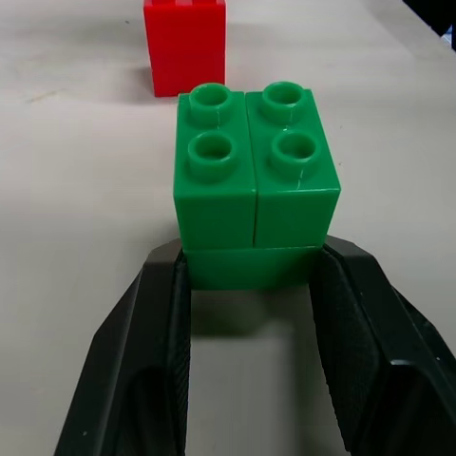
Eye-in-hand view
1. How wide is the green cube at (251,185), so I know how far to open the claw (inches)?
I'd say 1.3 in.
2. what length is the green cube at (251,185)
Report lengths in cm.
I'd put the green cube at (251,185) at 4.9 cm.
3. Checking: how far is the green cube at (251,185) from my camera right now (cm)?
Looks like 7.4 cm.
